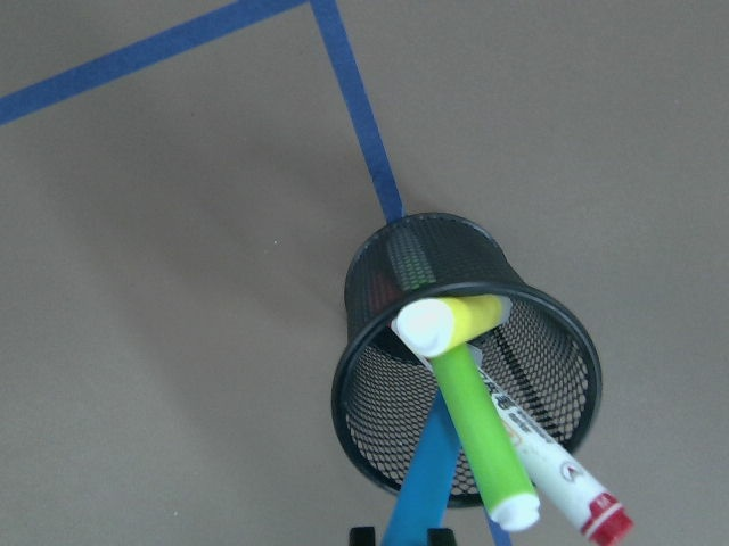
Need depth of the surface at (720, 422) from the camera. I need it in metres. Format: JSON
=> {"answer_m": 0.297}
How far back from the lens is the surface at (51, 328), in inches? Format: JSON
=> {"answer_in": 10.6}
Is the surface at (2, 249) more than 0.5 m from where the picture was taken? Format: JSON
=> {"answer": false}
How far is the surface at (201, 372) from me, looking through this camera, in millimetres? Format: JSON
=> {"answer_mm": 280}
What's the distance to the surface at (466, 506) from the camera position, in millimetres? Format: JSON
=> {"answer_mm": 195}
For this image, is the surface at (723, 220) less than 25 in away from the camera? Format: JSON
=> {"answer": true}
